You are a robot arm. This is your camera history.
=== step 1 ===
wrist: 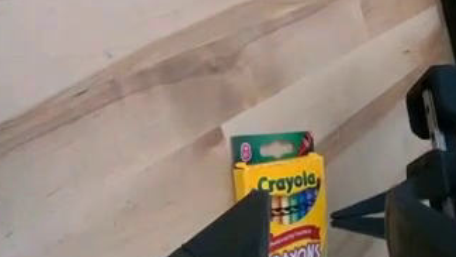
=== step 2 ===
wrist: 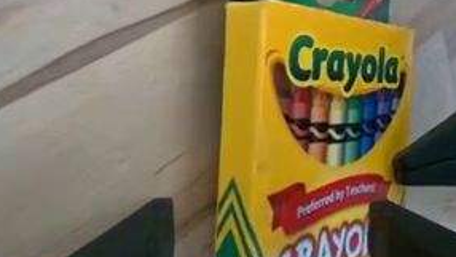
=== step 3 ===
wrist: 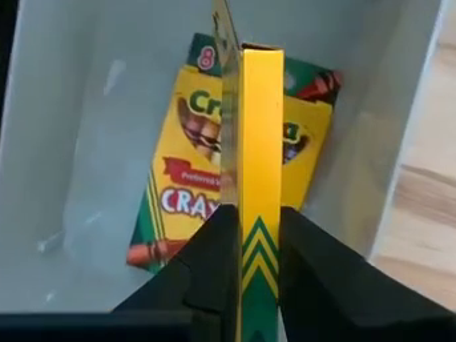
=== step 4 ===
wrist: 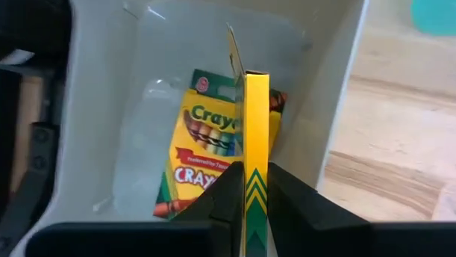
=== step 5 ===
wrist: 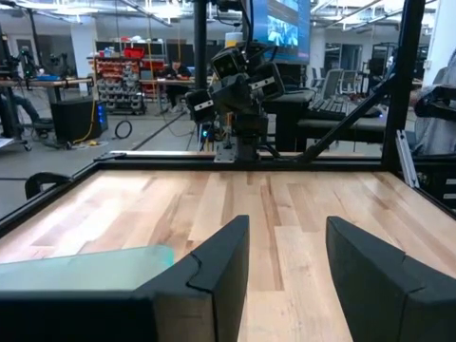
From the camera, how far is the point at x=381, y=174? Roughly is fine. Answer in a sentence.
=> The distance between the lens and the point at x=381, y=174 is 0.51 meters.
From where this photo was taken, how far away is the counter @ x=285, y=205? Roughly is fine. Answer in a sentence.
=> From where the picture was taken, the counter @ x=285, y=205 is about 0.42 meters away.
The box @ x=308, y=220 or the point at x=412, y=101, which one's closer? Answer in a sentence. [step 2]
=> Weighing the point at x=412, y=101 against the box @ x=308, y=220 for camera distance, the nearer is the box @ x=308, y=220.
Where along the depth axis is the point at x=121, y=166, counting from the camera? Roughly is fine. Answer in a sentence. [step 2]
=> The range from the camera to the point at x=121, y=166 is 0.10 meters.
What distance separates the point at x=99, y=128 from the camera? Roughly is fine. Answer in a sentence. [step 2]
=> The distance from the camera to the point at x=99, y=128 is 0.10 meters.
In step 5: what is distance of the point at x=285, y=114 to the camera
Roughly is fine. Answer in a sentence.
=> The z-distance from the camera to the point at x=285, y=114 is 0.75 meters.
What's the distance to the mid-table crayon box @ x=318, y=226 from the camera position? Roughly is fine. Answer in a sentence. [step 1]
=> The camera is separated from the mid-table crayon box @ x=318, y=226 by 0.29 meters.
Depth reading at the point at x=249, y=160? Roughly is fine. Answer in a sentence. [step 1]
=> From the look of it, the point at x=249, y=160 is 0.27 meters from the camera.
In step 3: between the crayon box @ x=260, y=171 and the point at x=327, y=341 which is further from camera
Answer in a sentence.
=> Given the crayon box @ x=260, y=171 and the point at x=327, y=341, the farther one from the lens is the crayon box @ x=260, y=171.
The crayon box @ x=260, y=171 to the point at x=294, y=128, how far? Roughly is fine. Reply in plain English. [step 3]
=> Straight-line distance, the crayon box @ x=260, y=171 to the point at x=294, y=128: 0.11 meters.
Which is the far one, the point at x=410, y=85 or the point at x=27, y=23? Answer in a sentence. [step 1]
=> As for the point at x=410, y=85 and the point at x=27, y=23, the farther away is the point at x=410, y=85.
